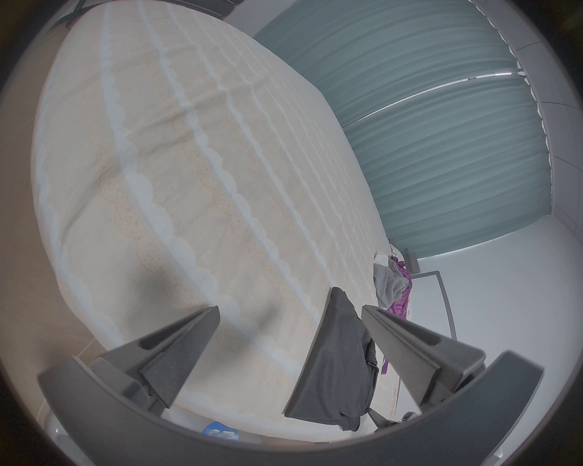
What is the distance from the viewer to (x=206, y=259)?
11.4 centimetres

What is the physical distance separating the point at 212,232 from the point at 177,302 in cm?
6.1

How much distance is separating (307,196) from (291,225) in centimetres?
8.4

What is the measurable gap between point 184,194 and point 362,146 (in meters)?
1.660

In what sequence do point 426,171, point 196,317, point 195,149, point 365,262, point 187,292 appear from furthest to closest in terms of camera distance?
point 426,171, point 365,262, point 195,149, point 187,292, point 196,317

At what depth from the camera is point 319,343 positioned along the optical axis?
18.2cm

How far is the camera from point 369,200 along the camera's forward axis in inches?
37.36

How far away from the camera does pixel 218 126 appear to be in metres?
0.151

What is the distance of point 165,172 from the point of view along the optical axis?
0.100 meters

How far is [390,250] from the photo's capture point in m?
1.305

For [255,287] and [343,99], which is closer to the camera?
[255,287]

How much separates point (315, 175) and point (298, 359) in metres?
0.325

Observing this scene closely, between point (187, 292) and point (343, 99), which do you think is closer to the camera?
point (187, 292)

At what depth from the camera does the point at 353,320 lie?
0.244m

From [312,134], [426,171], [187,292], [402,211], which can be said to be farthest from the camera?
[402,211]

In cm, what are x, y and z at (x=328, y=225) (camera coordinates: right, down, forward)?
(7.4, -1.5, 30.8)

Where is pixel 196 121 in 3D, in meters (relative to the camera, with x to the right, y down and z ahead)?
(-0.100, -0.118, 0.128)

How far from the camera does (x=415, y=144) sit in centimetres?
109.3

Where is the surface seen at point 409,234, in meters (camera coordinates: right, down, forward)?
(1.352, 0.015, 1.538)

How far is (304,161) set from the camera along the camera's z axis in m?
0.302

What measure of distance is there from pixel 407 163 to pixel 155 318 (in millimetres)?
1806

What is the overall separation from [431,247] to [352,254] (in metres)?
1.844

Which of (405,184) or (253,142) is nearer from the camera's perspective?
(253,142)
